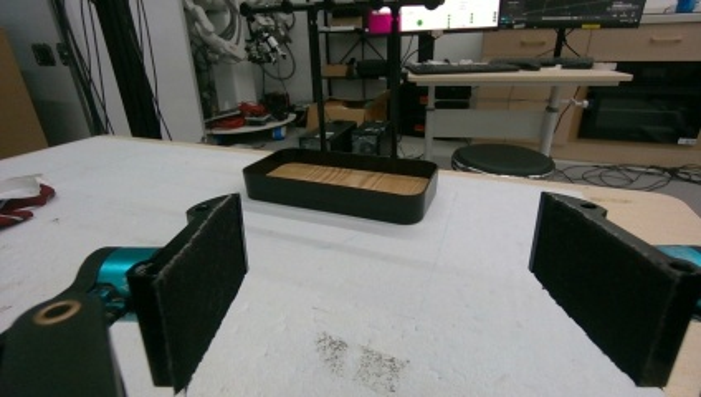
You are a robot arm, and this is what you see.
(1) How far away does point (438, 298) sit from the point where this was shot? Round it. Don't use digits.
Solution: twenty-four centimetres
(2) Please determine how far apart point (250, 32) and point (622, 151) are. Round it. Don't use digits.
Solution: two hundred eighty-one centimetres
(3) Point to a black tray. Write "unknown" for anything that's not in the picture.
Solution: (331, 199)
